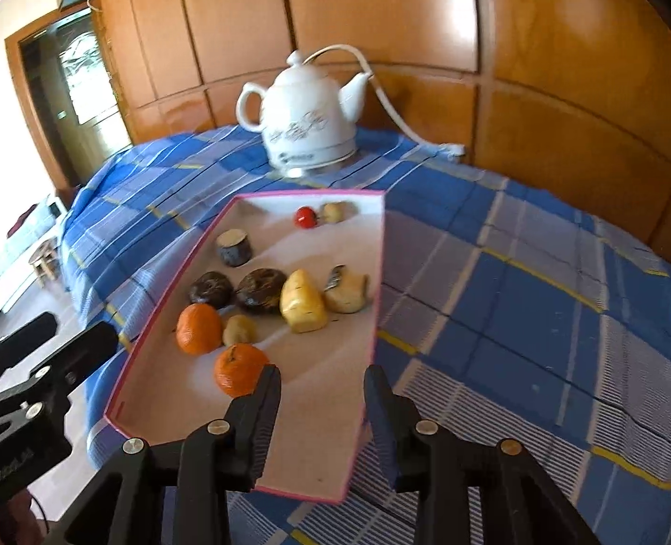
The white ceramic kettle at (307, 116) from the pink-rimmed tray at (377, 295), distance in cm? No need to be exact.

It's about 29 cm.

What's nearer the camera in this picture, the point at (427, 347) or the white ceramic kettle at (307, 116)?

The point at (427, 347) sits closer.

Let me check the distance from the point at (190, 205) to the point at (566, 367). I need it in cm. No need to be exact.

The distance is about 51 cm.

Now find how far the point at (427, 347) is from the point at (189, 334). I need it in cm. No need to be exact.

About 18 cm apart.

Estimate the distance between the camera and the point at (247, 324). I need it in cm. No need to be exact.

I'd say 21 cm.

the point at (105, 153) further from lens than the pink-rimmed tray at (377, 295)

Yes.

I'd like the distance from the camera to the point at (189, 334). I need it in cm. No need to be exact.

That's 20 cm.

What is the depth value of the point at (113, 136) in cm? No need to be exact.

Estimated at 279 cm.

